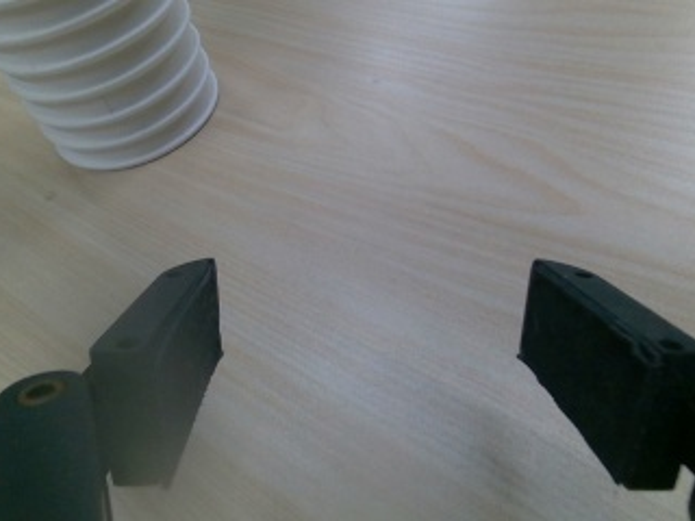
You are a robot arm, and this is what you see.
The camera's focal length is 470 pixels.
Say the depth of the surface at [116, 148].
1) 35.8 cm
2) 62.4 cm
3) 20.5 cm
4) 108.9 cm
3) 20.5 cm
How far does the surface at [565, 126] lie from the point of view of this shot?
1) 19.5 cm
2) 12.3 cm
1) 19.5 cm
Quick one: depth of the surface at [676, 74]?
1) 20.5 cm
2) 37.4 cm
1) 20.5 cm
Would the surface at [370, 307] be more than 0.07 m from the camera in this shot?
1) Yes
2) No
1) Yes
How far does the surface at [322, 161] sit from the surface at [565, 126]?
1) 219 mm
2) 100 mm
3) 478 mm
2) 100 mm
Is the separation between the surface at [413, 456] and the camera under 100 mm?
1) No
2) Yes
1) No
